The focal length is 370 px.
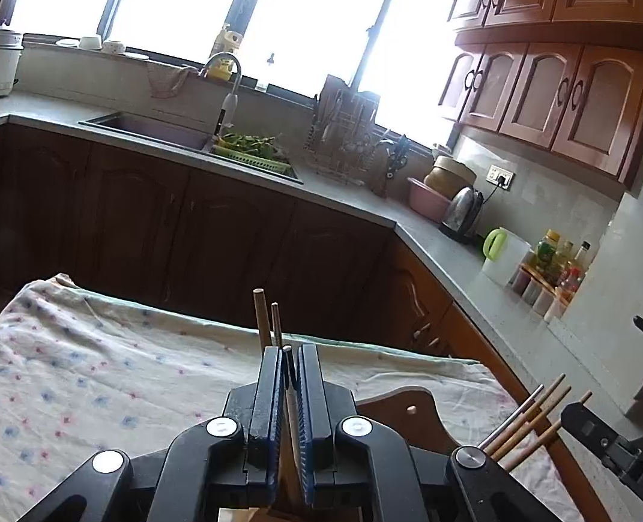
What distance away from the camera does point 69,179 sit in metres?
0.985

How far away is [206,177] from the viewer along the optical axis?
3.579ft

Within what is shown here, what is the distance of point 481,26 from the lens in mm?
1207

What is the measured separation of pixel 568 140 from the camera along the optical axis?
0.900m

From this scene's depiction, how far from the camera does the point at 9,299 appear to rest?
108.6cm

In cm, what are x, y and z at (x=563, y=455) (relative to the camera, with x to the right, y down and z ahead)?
(42.8, 32.9, 47.3)

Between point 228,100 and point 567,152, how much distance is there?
4.100 feet

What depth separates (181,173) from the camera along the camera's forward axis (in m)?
1.066

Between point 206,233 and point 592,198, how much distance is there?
1363mm

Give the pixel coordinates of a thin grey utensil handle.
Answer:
(291, 402)

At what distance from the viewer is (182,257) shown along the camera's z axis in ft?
3.930

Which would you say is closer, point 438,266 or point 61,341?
point 61,341

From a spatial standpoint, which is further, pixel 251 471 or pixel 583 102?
pixel 583 102

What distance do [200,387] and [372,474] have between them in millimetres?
352

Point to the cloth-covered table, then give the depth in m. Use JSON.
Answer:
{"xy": [75, 384], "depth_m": 0.294}

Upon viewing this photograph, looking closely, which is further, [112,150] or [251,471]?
[112,150]

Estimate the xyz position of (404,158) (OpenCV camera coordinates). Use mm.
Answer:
(367, -441, 1543)

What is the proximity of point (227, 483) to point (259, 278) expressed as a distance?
1238 mm

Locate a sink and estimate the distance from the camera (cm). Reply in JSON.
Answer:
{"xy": [159, 125], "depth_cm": 135.4}

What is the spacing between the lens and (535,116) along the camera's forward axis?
1.057 meters
